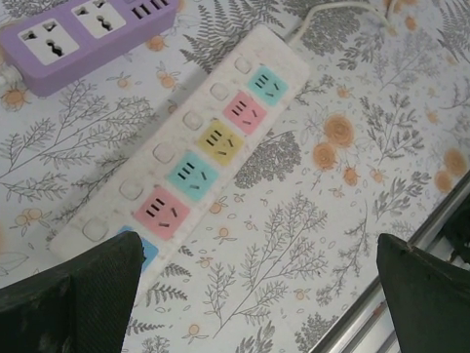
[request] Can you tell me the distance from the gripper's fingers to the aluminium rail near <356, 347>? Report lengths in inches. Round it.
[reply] 11 inches.
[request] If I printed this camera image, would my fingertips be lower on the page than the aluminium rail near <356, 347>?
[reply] No.
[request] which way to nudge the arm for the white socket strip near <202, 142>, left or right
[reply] Left.
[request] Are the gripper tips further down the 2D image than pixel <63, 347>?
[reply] No.
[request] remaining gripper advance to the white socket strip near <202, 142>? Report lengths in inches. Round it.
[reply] 7 inches.
